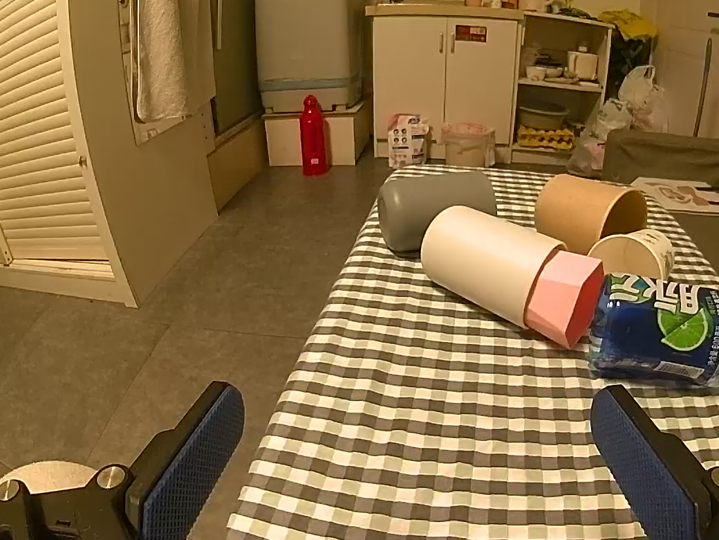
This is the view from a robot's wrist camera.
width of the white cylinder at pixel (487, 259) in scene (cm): 6.5
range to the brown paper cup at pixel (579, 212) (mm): 357
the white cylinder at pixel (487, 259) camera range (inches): 11.8
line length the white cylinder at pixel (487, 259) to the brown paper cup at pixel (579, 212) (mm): 119
